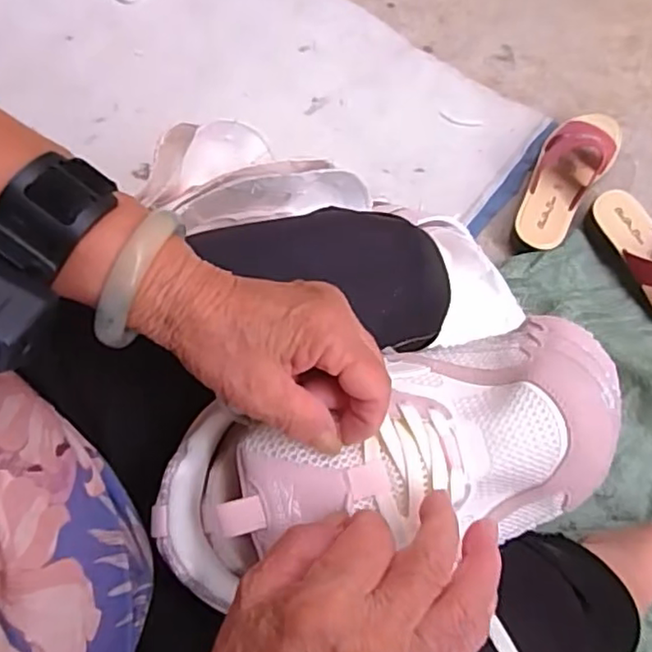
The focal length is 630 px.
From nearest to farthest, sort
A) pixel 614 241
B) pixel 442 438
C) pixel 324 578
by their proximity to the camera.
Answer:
pixel 324 578, pixel 442 438, pixel 614 241

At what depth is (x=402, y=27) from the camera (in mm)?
903

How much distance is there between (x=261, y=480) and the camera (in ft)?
1.013

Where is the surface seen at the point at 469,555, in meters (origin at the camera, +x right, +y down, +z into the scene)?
(0.060, 0.096, 0.272)

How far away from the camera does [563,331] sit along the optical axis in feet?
1.265

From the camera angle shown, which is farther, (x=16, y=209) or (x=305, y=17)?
(x=305, y=17)

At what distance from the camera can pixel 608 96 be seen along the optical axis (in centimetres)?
86.9

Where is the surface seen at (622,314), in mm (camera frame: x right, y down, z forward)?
(360, -15, 767)

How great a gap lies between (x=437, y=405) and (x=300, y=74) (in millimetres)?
678

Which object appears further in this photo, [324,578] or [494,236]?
[494,236]

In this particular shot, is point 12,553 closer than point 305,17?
Yes

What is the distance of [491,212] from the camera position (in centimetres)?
81.9

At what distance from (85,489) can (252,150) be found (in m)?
0.371

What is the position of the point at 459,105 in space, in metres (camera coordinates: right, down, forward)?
(0.184, -0.305, 0.855)

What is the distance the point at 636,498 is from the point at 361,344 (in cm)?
56.7

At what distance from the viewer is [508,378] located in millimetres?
351

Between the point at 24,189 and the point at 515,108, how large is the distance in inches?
29.93

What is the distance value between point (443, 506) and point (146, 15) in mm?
880

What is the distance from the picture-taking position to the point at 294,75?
0.878 m

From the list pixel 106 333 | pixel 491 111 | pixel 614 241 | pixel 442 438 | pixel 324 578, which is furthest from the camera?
pixel 491 111

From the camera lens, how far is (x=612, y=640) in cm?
48.2

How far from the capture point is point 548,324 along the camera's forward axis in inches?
15.50

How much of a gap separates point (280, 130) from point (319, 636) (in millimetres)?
731
